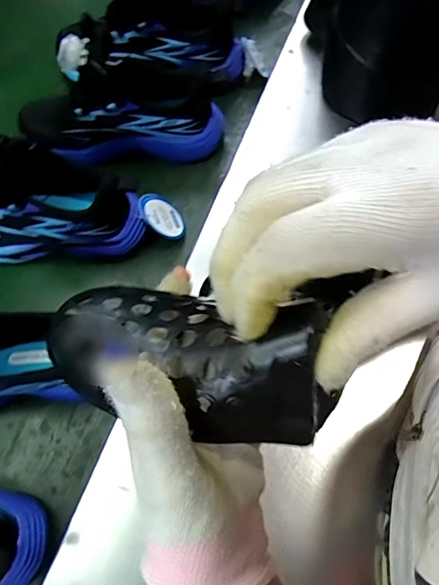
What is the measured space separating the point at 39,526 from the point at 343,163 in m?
0.36

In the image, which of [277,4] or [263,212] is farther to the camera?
[277,4]

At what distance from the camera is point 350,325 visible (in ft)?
0.56

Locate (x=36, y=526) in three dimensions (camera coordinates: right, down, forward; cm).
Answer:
(-14.2, 18.2, 35.9)

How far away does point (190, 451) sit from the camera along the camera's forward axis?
18.1cm

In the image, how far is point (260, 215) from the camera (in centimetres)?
16.2

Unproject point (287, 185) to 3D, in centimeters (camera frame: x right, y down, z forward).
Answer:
(2.3, -3.7, 15.9)

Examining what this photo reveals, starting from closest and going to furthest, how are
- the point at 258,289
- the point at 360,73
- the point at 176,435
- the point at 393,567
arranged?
the point at 258,289 < the point at 176,435 < the point at 393,567 < the point at 360,73

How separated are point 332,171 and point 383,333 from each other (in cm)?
6.1

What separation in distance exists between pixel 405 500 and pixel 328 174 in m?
0.26

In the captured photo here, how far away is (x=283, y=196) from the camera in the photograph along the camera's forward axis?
6.28 inches

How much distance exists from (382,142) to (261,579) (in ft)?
0.61

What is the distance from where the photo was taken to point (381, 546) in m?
0.34

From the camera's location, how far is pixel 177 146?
0.48m

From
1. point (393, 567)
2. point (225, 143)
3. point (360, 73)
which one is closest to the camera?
point (393, 567)

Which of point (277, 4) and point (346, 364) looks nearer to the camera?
point (346, 364)

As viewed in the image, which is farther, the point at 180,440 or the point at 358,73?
the point at 358,73

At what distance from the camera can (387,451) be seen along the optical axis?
0.38 metres

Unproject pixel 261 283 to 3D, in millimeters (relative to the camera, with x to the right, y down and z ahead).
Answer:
(14, -3, 154)

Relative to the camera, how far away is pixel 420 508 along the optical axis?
1.001 feet

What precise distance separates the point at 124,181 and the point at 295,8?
38.1 centimetres

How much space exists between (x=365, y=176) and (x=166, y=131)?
13.74 inches

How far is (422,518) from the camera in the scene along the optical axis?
300 mm
